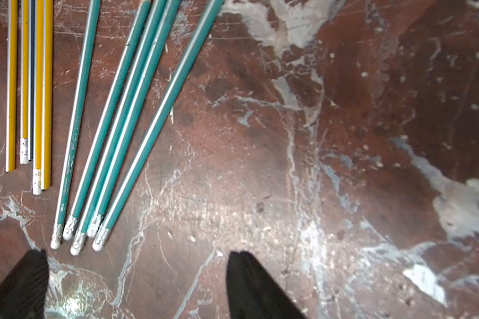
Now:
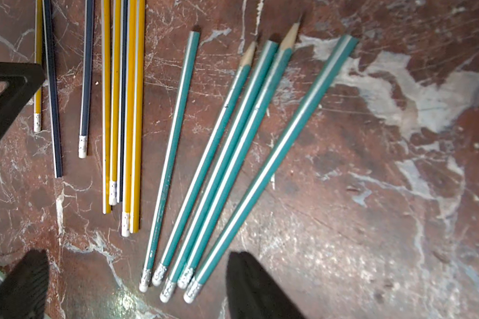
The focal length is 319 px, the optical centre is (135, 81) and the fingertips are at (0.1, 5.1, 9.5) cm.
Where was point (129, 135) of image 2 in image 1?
[39, 87]
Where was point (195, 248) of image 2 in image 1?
[102, 193]
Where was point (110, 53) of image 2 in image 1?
[19, 3]
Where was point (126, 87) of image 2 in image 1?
[36, 38]
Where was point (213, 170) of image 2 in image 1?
[117, 110]
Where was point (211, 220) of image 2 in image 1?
[116, 161]
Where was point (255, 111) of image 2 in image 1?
[154, 45]
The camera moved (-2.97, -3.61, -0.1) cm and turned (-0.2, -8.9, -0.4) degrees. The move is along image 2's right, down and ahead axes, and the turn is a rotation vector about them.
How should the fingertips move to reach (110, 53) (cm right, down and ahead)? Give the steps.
In image 1: (19, 3)
Lens distortion: small, but non-square pixels can throw off triangulation
Estimated depth: about 26.4 cm
Right of the camera = (x - centre x) * depth / focal length = (110 - 135) * 26.4 / 319 = -2.1 cm
Down from the camera = (y - centre y) * depth / focal length = (53 - 81) * 26.4 / 319 = -2.3 cm
Offset = (right, down, depth) - fingertips = (-2.1, -2.3, 26.4) - (0.1, 5.1, 9.5) = (-2.2, -7.4, 16.9) cm
If I closed now, would that point be between the fingertips? no
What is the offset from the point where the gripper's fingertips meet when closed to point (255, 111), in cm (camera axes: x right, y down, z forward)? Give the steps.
In image 1: (154, 45)
Lens distortion: small, but non-square pixels can throw off triangulation
Estimated depth: about 18.5 cm
Right of the camera = (x - centre x) * depth / focal length = (255 - 135) * 18.5 / 319 = 7.0 cm
Down from the camera = (y - centre y) * depth / focal length = (111 - 81) * 18.5 / 319 = 1.7 cm
Offset = (right, down, depth) - fingertips = (7.0, 1.7, 18.5) - (0.1, 5.1, 9.5) = (6.9, -3.4, 9.0) cm
If I closed now, would that point be between the fingertips? no
